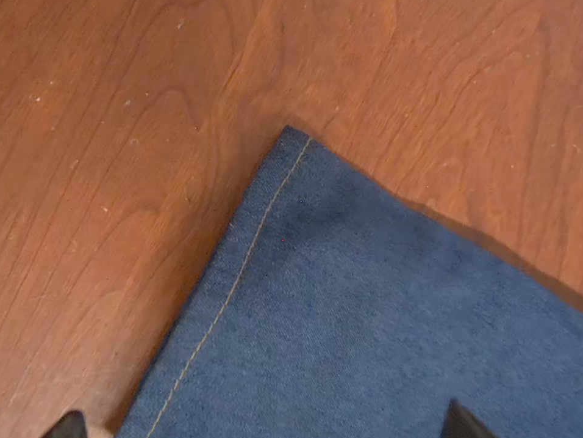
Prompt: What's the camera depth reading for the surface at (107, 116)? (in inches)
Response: About 6.8 inches.

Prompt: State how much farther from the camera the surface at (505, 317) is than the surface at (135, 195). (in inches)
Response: About 2.0 inches.

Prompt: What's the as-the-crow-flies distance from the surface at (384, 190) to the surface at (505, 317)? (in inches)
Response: About 3.6 inches.

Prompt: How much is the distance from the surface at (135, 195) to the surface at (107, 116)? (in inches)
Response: About 1.4 inches.

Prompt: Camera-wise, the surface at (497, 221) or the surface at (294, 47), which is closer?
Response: The surface at (294, 47).

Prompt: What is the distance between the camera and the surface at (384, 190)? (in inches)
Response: About 8.2 inches.

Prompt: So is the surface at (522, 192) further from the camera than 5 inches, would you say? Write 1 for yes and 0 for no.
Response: 1

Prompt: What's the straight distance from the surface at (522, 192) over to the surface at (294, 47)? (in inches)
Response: About 5.8 inches.

